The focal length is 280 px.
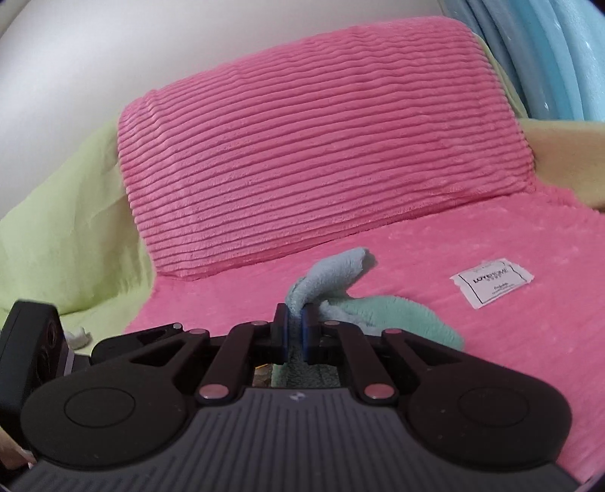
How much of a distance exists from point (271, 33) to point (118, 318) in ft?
2.649

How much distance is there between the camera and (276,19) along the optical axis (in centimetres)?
55.9

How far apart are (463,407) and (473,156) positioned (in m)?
0.547

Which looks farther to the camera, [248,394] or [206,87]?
[206,87]

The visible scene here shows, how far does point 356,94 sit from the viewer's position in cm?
45.0

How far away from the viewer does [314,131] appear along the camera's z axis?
1.552ft

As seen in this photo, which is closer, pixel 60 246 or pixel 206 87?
pixel 206 87

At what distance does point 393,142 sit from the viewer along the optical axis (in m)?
0.466

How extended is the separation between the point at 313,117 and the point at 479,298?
1.303 ft

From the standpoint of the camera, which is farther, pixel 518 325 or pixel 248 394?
pixel 518 325

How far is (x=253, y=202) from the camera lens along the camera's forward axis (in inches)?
20.38

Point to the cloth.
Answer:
(382, 314)

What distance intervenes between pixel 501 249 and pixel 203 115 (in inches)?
21.96

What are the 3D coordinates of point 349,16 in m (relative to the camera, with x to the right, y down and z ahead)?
(0.129, -0.632, 0.560)

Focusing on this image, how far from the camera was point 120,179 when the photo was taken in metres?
0.583

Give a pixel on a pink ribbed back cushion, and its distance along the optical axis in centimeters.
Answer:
(321,151), 48.1 centimeters

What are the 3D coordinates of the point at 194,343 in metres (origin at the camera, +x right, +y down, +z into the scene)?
(-0.034, 0.028, 0.082)

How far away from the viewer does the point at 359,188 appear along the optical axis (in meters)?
0.494

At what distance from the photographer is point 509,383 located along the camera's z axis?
5.2 cm

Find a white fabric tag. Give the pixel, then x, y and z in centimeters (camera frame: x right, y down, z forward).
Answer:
(492, 282), at (21.8, 3.4, 27.2)
